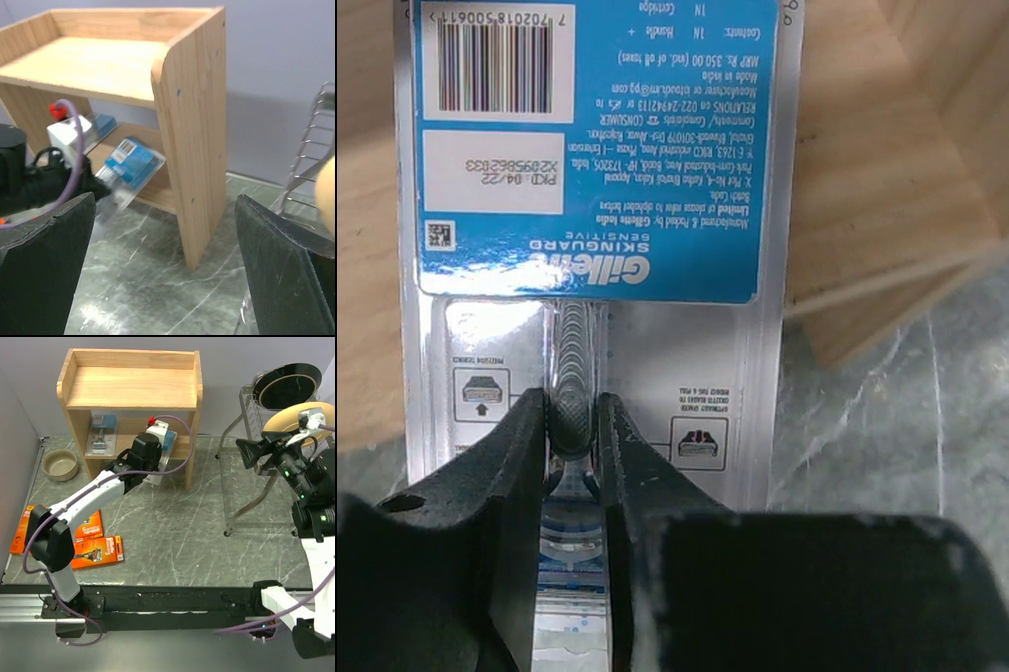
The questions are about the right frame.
How far away is the pack near <594, 210> from the hand's fingertips? A rough figure will do.
approx. 5 cm
